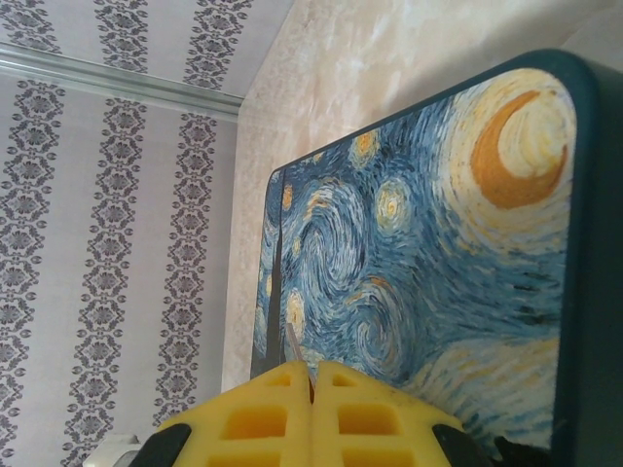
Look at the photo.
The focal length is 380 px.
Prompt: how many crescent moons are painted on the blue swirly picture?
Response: There is one crescent moon.

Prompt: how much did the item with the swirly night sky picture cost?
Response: Can't tell the price from the photo.

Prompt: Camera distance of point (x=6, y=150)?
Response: 64cm.

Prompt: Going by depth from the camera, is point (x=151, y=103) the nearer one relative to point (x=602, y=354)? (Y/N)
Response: N.

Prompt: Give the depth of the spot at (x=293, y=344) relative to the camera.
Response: 16cm.

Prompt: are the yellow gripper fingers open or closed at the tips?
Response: closed together

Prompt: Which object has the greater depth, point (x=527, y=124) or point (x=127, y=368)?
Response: Point (x=127, y=368).

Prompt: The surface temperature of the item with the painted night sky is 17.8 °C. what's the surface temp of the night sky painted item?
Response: 17.8 °C

